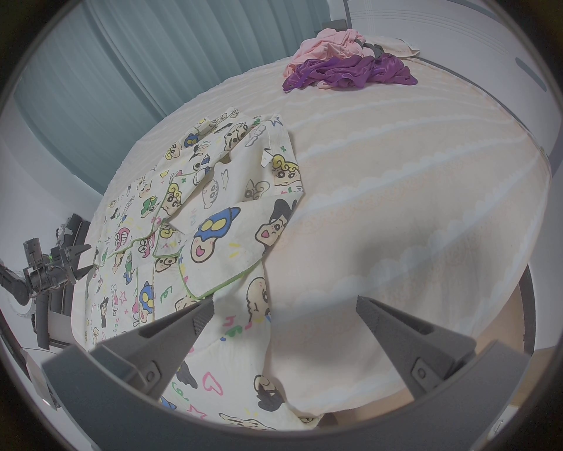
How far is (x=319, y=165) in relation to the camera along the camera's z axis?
16.0cm

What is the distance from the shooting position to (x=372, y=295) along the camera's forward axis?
9.2cm

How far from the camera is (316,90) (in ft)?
0.86

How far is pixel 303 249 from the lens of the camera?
0.12 m

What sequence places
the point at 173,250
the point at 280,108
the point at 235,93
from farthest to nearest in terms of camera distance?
the point at 235,93 → the point at 280,108 → the point at 173,250

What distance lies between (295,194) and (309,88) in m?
0.33

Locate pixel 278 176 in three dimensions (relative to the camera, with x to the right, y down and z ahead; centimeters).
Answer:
(-0.3, -5.5, 16.6)

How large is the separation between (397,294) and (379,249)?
3.6cm

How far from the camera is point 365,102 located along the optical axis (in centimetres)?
20.2

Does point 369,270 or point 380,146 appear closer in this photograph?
point 369,270

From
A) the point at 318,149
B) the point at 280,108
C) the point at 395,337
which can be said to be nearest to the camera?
the point at 395,337

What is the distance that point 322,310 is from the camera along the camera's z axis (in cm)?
9.8

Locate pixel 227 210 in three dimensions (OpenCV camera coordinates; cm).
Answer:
(-4.5, -1.3, 12.4)

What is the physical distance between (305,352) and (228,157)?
231 mm

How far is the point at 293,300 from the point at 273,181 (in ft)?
0.39

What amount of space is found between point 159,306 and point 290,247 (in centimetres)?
15.5

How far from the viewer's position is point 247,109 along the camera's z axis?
0.30 m

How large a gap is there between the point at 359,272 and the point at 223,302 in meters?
0.10

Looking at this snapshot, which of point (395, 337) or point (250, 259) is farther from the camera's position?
point (250, 259)

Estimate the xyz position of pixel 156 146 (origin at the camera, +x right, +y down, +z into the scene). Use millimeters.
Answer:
(-498, -316, 452)

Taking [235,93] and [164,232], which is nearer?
[164,232]

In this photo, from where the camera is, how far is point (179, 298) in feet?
0.38

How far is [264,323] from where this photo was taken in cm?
9.7
